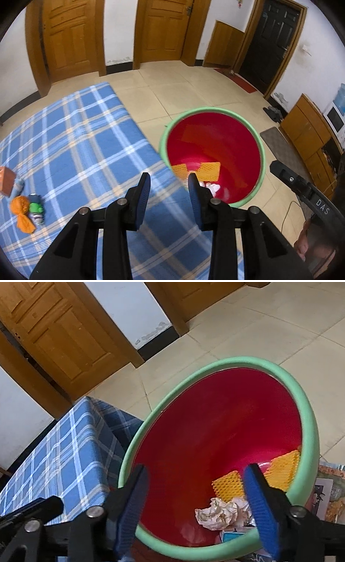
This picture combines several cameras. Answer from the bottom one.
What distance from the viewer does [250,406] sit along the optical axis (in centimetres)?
32.7

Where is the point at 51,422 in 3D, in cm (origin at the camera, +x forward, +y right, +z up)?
(192.8, -116.3, -1.2)

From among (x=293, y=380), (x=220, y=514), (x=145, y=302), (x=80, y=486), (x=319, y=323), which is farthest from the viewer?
(x=145, y=302)

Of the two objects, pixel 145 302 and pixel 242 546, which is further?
pixel 145 302

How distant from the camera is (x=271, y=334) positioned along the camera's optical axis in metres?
1.16

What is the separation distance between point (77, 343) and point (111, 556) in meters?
2.09

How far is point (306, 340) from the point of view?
0.97m

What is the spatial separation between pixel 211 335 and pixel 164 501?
1435mm

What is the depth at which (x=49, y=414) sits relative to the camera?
1.88m

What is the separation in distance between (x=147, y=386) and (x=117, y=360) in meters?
0.64

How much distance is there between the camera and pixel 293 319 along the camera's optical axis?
3.732 ft

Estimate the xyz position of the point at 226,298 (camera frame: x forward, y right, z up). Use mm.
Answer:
(1836, 488, 1158)

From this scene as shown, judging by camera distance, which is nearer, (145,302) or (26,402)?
(145,302)

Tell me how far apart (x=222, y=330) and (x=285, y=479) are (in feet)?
4.59

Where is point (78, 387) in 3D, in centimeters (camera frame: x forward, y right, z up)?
(210.5, -95.3, 33.4)

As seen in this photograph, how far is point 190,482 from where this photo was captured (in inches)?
15.64

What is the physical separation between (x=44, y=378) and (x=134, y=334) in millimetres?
1067

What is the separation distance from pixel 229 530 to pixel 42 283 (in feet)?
6.83

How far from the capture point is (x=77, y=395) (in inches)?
84.93

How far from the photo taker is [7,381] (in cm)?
156.0

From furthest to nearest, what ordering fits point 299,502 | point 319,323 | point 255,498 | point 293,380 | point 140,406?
point 140,406
point 319,323
point 293,380
point 299,502
point 255,498

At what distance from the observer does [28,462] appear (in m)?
0.47

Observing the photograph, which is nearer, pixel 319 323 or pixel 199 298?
pixel 319 323
